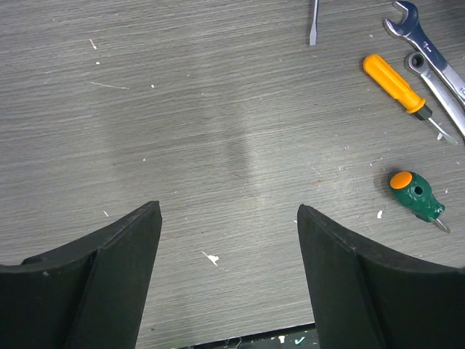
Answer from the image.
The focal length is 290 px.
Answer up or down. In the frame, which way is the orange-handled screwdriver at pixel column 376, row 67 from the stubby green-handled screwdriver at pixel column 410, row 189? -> Up
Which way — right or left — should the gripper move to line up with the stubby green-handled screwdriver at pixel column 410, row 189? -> Right
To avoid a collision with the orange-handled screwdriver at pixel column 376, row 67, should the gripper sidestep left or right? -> Left
